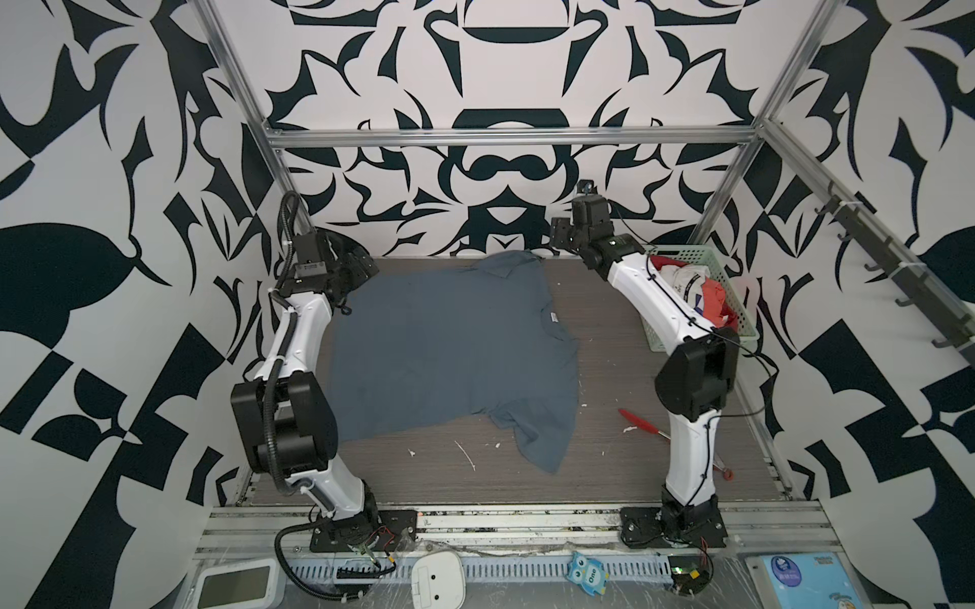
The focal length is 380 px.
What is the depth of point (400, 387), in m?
0.945
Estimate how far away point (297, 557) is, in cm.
72.9
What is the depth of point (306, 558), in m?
0.725
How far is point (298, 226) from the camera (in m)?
1.143
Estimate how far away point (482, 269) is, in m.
1.182
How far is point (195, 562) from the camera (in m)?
0.723
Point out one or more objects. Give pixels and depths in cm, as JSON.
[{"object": "aluminium base rail", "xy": [229, 530], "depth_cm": 76.7}, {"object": "horizontal aluminium frame bar", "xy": [269, 130], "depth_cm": 93.6}, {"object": "white tablet screen device", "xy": [240, 580], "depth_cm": 85.8}]
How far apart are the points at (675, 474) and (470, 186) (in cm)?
83.8
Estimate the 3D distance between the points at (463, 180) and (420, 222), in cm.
19.3
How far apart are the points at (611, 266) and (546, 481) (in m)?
0.482
